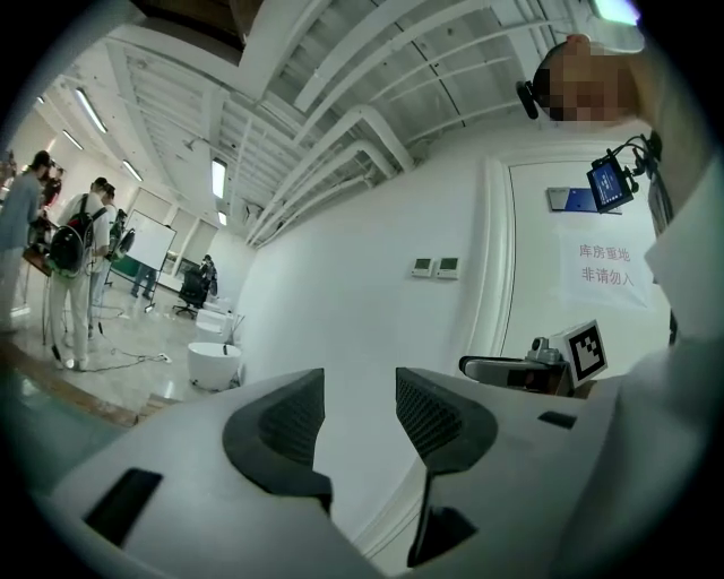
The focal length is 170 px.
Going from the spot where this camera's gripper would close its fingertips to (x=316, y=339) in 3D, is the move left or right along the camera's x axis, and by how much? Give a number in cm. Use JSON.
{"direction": "left", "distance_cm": 29.2}

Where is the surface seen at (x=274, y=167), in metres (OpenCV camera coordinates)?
(-1.136, -1.557, 1.814)

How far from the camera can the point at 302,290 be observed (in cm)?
142.7

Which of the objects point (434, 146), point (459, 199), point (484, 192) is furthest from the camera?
point (434, 146)

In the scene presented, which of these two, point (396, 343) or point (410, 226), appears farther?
point (410, 226)

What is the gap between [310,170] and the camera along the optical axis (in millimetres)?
1376

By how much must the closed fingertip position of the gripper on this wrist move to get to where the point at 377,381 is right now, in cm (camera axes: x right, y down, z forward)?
(5.4, 32.4, 51.9)

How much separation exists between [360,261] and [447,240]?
0.509 m

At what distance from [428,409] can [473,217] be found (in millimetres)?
751

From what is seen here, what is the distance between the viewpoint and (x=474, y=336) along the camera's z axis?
1.452ft

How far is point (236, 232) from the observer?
177.81 inches

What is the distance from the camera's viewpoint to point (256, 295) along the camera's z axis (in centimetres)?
279.1

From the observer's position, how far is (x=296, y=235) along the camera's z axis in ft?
7.422

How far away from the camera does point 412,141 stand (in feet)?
3.045

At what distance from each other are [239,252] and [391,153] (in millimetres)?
5469

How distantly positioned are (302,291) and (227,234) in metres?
5.003

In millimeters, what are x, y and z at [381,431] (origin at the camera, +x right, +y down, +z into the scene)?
(74, 537, 523)

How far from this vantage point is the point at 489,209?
0.532 meters

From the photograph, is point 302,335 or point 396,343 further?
point 302,335

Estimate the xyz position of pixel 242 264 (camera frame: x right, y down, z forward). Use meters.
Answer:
(-3.709, -0.727, 4.676)

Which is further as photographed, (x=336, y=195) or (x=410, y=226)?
(x=336, y=195)

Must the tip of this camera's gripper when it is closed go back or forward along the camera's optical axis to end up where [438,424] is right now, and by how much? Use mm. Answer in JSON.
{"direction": "back", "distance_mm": 53}

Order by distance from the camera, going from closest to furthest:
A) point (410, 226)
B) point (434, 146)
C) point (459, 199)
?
point (459, 199), point (410, 226), point (434, 146)

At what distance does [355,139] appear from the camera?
0.977m

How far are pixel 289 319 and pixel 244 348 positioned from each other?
1.527 meters

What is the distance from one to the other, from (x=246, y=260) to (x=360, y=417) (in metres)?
5.695

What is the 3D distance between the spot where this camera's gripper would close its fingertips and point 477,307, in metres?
0.496
